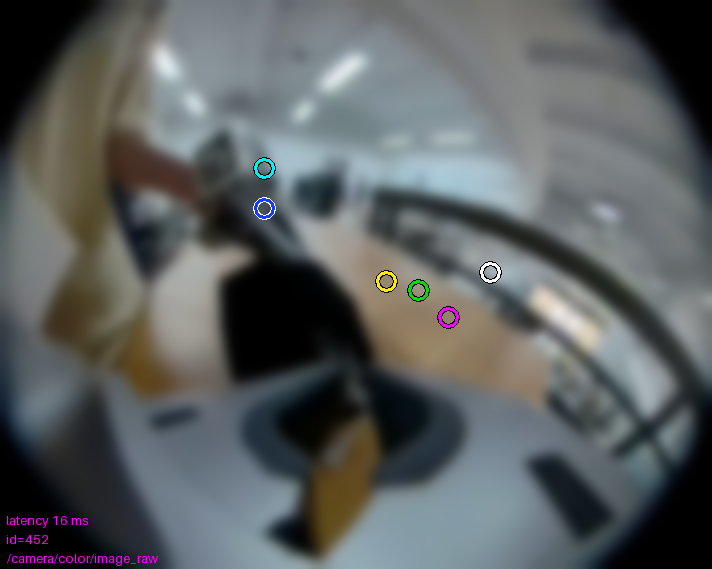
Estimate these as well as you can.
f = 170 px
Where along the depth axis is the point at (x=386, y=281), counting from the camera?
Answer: approx. 44.3 centimetres
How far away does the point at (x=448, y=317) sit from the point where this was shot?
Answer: approx. 35.0 centimetres
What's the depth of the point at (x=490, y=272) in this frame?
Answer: approx. 288.6 centimetres
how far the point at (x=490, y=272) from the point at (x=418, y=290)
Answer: approx. 355.9 centimetres
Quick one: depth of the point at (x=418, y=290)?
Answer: approx. 43.1 centimetres
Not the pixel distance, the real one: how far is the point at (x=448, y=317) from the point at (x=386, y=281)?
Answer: approx. 17.9 centimetres
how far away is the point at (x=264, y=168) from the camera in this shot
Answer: approx. 16.6 centimetres
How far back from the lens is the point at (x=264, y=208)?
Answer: approx. 18.7 centimetres
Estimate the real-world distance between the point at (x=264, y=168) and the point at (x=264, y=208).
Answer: approx. 4.9 centimetres
